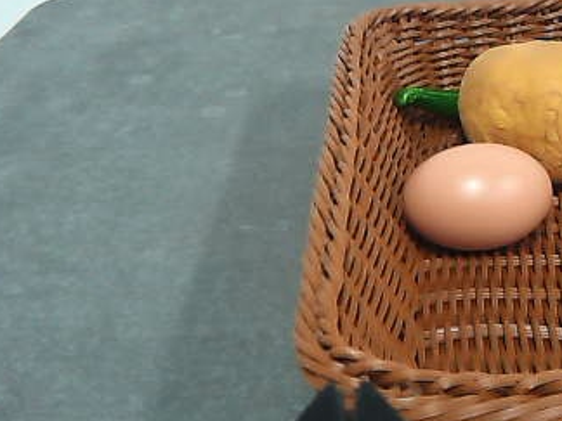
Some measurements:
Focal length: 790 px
Please compare the wicker basket at pixel (372, 323) and the pale pink egg-shaped fruit at pixel (479, 193) and say which is nearer to the camera. Answer in JSON.
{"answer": "wicker basket"}
Would you say the point at (561, 352) sits under 0.4 metres away from the camera? Answer in JSON.
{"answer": true}
Checking: how far is the pale pink egg-shaped fruit at pixel (479, 193) from the point at (561, 352) in meters? Answer in JSON.
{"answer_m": 0.068}
need distance the point at (542, 2) to the wicker basket at pixel (372, 323)
Report lengths in meters. Answer in JSON.
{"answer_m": 0.244}
I'm wondering how far the point at (495, 87) is from the point at (70, 326). Report lengths in meters. Answer in JSON.
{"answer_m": 0.205}
